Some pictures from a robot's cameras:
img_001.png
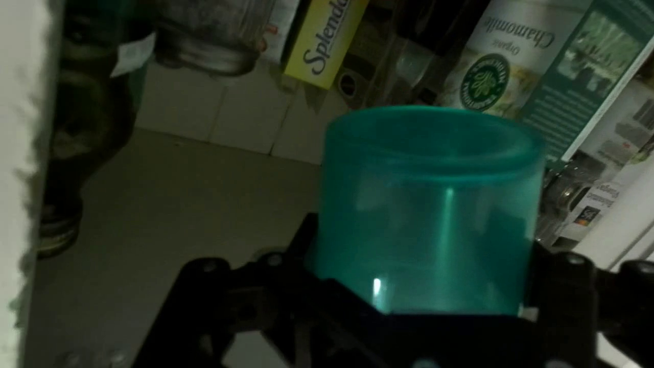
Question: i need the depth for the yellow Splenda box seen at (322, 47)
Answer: Approximately 32.6cm.

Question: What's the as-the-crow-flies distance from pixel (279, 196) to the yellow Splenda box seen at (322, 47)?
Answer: Approximately 17.4cm.

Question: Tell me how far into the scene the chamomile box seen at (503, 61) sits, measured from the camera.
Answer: Approximately 24.1cm.

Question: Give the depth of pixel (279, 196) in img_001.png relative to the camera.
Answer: Approximately 42.6cm.

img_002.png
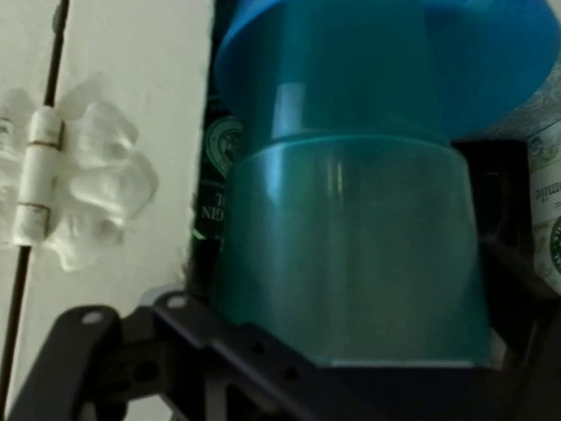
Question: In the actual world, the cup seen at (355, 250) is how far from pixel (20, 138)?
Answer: Approximately 9.9cm.

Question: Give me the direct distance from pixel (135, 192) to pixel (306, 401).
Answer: Approximately 8.5cm.

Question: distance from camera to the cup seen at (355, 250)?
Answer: Approximately 12.5cm.

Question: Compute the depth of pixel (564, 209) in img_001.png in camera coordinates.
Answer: Approximately 29.5cm.

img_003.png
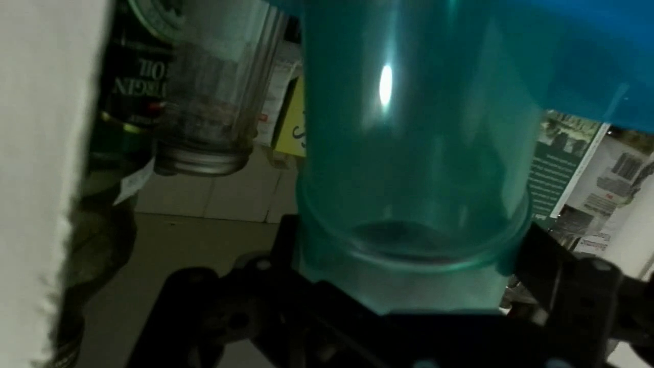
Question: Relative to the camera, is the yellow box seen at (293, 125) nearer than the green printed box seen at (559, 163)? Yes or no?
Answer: No.

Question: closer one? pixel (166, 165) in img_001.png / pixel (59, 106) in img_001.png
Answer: Pixel (59, 106) in img_001.png.

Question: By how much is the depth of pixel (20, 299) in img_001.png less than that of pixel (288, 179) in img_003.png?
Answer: 37.9cm.

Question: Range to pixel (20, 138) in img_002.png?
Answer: Approximately 13.2cm.

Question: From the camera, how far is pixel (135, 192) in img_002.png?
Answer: Approximately 13.7cm.

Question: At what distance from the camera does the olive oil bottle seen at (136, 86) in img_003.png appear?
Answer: Approximately 12.9cm.

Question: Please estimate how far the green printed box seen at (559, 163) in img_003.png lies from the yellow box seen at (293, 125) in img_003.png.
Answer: Approximately 20.8cm.

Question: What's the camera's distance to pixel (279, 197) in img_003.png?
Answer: Approximately 48.2cm.

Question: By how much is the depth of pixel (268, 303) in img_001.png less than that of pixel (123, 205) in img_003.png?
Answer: 3.9cm.

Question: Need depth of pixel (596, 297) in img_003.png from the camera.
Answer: Approximately 9.2cm.

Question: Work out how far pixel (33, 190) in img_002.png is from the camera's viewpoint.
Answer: Approximately 12.8cm.

